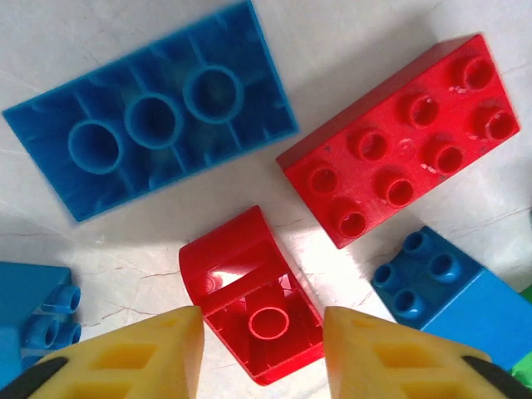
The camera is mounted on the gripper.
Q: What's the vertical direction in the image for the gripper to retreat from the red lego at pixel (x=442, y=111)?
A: down
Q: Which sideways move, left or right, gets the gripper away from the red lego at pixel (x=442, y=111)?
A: left
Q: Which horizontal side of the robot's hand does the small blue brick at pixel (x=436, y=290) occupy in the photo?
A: right
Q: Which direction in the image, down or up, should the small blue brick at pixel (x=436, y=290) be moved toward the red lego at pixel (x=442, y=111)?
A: up
